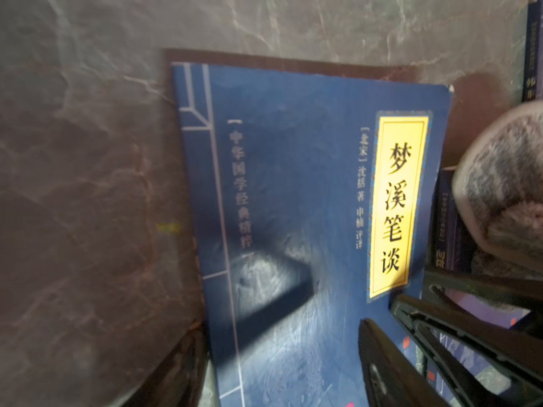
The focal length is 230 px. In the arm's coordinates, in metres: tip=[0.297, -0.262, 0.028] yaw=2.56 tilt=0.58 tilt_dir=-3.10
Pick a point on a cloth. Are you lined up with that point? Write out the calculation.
Cloth: at (531, 183)
Spot straight below the gripper: (274, 318)
Gap right in the picture ≈ 0.166 m
Gap up in the picture ≈ 0.052 m
Picture right, in the arm's axes = (cos(yaw), sin(yaw)) = (cos(2.56), sin(2.56)) = (-0.836, 0.549)
Picture up, in the arm's axes = (-sin(yaw), cos(yaw)) = (-0.549, -0.836)
Move = gap right × picture right + gap up × picture up = 0.166 × (-0.836, 0.549) + 0.052 × (-0.549, -0.836) = (-0.167, 0.048) m
Goal = tip + move = (0.297, -0.262) + (-0.167, 0.048) = (0.130, -0.214) m
Length of the move = √((-0.167)² + 0.048²) = 0.174 m
Lined up (within 0.02 m)? 0.174 ≥ 0.02, so no
